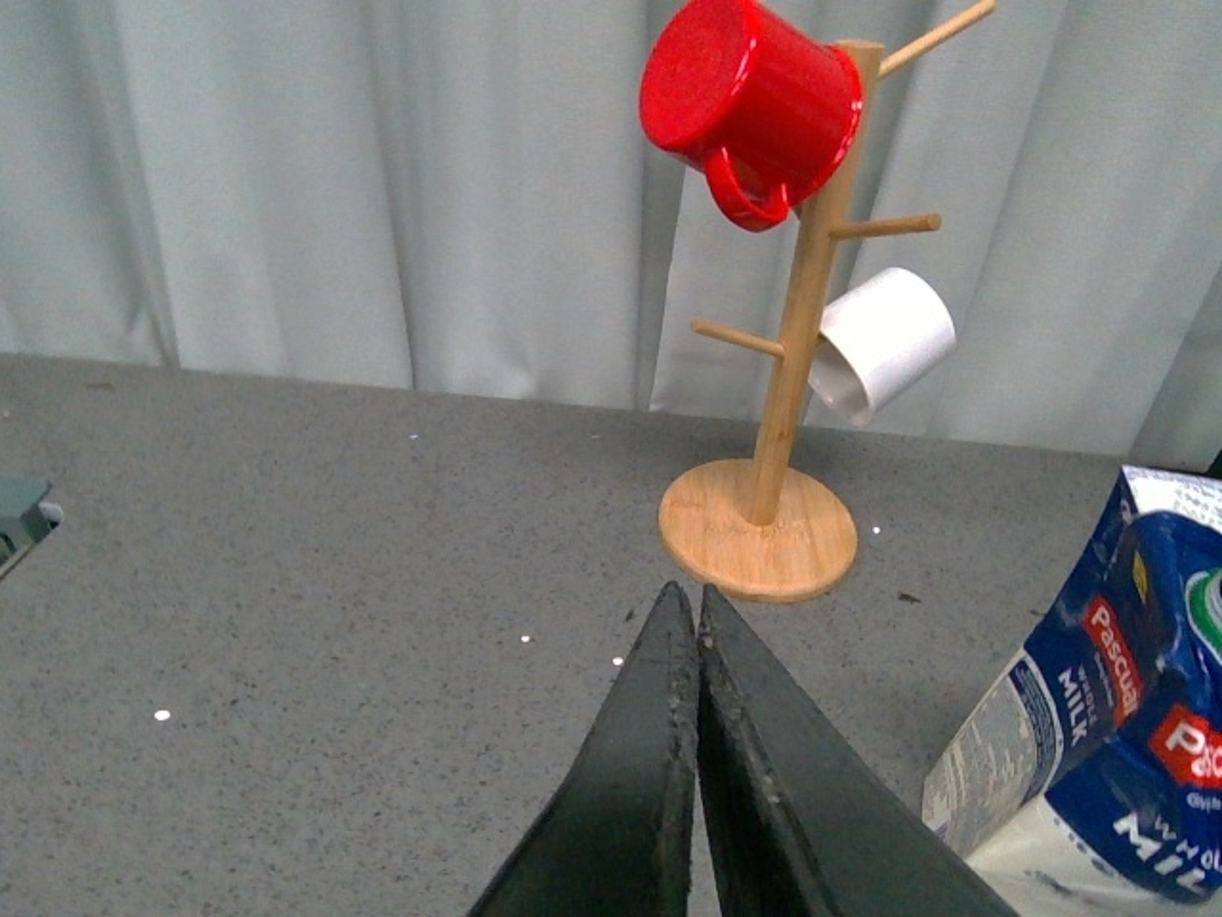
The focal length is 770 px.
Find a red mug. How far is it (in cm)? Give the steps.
Pixel: (745, 94)
Endpoints: (692, 166), (805, 34)
Apparent size = √((805 - 692)² + (166 - 34)²) = 174 px
Physical size ≈ 6.9 cm
Depth = focal length × physical size / apparent size = 770 × 6.9 / 174 = 30.5 cm
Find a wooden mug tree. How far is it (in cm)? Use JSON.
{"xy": [781, 381], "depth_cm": 43.3}
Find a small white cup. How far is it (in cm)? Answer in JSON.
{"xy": [879, 344], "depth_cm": 41.5}
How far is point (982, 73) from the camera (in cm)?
45.3
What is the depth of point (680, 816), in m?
0.06
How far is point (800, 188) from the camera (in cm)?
33.8
